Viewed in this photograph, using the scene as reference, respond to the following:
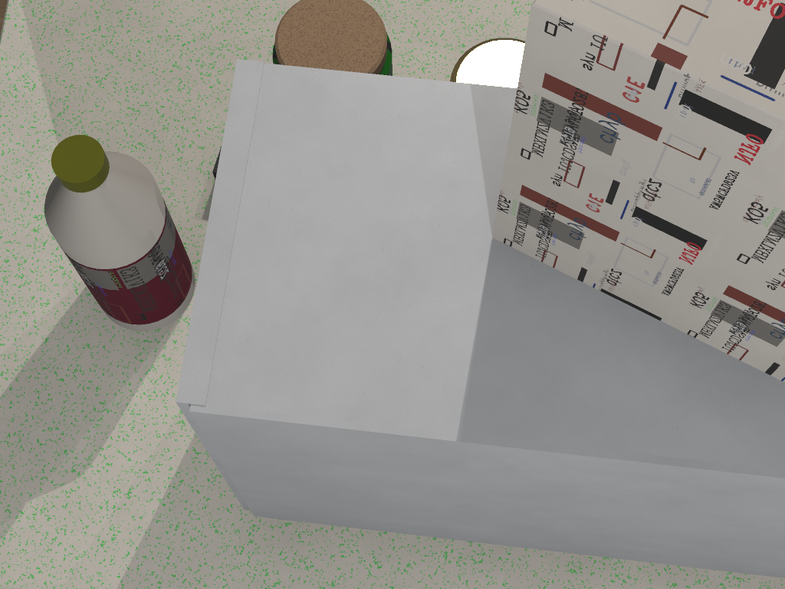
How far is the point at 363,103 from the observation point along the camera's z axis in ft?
2.154

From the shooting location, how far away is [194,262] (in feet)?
3.035

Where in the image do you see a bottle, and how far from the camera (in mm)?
[118, 235], 766 mm

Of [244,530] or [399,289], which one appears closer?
[399,289]

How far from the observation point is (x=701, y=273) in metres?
0.549

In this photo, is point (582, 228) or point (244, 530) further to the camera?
point (244, 530)

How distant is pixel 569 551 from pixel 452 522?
0.315ft

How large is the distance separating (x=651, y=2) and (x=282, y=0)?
60.2cm

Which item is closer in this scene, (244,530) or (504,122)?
(504,122)

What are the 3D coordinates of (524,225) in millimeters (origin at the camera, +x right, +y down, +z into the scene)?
(61, -32, 599)

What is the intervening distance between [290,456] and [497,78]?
312 mm

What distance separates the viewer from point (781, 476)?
590 mm

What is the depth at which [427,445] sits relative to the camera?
2.010 feet

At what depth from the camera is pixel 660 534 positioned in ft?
2.478

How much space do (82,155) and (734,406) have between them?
379 millimetres

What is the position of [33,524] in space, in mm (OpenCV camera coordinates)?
(-239, 153, 863)

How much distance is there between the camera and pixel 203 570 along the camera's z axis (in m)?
0.852

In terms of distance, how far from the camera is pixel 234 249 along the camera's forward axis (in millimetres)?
630
